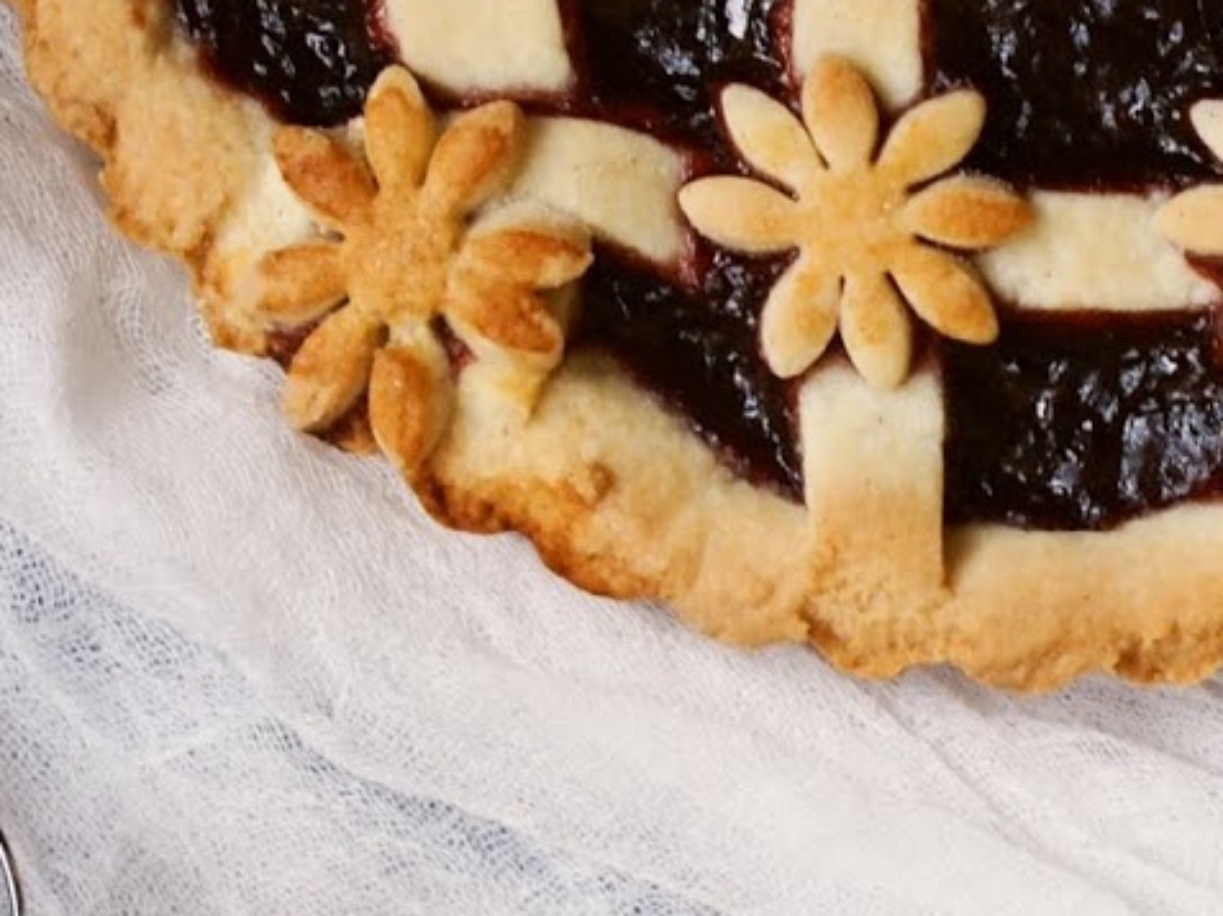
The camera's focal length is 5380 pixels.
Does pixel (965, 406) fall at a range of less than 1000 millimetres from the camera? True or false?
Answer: true
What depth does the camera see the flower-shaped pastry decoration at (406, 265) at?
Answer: Depth: 622 millimetres.
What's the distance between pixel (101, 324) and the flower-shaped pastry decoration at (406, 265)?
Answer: roughly 50 millimetres
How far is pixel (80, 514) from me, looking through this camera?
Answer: Pixel (80, 514) sits about 645 millimetres away.
